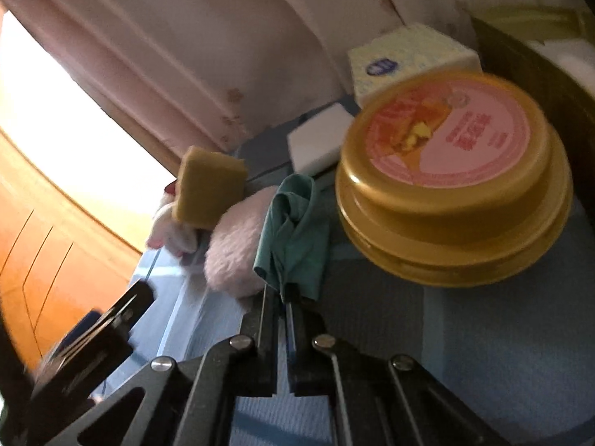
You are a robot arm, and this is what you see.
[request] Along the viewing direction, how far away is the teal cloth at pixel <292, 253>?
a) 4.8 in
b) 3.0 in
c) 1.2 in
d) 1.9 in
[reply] a)
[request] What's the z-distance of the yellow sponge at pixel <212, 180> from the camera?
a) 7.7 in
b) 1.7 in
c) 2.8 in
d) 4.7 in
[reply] a)
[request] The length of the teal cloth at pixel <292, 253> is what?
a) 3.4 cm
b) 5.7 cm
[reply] b)
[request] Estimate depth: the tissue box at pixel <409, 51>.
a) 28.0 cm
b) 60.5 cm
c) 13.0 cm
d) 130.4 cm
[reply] c)
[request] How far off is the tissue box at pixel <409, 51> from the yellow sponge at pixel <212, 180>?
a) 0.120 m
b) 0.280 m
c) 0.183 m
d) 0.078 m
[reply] c)
